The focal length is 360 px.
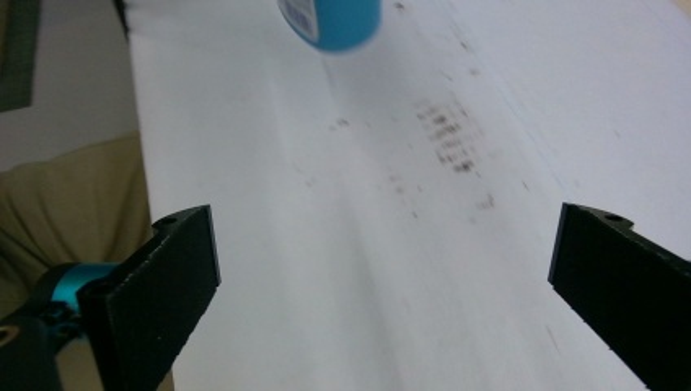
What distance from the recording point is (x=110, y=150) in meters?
0.439

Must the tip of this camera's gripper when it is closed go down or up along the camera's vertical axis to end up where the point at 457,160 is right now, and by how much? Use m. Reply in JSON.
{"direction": "up", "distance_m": 0.034}

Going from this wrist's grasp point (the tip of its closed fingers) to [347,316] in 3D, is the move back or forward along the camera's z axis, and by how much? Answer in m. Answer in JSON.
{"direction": "forward", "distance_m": 0.121}

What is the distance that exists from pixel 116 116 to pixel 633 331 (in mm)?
1504

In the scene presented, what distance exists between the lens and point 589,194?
10.31 inches

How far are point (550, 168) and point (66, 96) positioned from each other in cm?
161.0

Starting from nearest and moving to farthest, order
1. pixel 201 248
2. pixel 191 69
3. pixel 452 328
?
pixel 201 248, pixel 452 328, pixel 191 69

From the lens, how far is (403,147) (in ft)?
0.926

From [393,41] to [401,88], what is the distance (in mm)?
55

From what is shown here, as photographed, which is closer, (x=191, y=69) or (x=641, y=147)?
(x=641, y=147)

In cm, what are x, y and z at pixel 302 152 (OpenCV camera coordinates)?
(-3.4, -3.4, 28.4)

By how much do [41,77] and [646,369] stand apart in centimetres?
182.7

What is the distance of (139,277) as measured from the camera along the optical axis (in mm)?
65

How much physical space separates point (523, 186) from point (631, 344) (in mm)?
212

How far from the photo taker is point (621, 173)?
268 mm

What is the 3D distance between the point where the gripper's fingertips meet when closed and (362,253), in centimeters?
14.2

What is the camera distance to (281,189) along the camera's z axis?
0.271m

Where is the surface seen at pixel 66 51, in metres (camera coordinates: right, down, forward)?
(-1.102, -0.568, 1.389)

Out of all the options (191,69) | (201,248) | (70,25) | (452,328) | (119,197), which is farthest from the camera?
(70,25)

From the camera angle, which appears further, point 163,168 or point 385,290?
point 163,168

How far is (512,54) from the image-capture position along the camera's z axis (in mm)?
317

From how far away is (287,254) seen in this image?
9.90 inches

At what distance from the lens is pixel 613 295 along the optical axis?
0.248 ft

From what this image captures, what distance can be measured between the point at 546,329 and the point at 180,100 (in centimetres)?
33.3

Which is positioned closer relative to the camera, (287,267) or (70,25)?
(287,267)

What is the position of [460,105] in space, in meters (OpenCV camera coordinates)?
(0.097, -0.075, 0.296)

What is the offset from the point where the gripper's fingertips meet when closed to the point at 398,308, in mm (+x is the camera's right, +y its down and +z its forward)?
(27, 69, 123)
